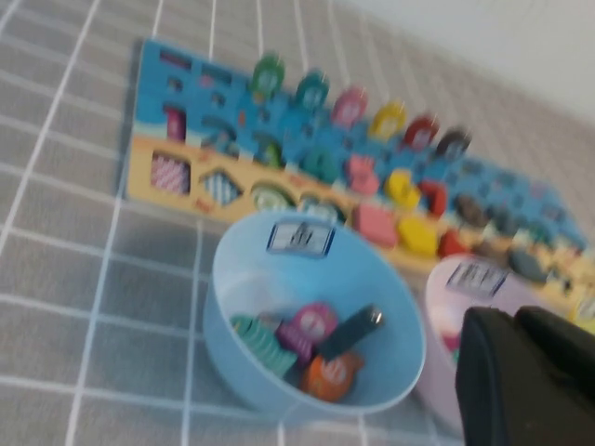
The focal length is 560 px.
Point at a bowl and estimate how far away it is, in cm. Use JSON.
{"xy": [267, 273], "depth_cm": 32.6}
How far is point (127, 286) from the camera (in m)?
0.283
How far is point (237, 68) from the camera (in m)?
0.474
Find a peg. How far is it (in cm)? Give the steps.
Position in the image: (350, 106)
Opposite edges: (343, 125), (356, 87)
Apparent size = √((356 − 343)² + (125 − 87)²) = 40 px
Actual size ≈ 3.6 cm
Distance from the camera = focal length × actual size ÷ apparent size = 560 × 3.6 ÷ 40 = 50.4 cm
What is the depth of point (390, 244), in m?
0.395
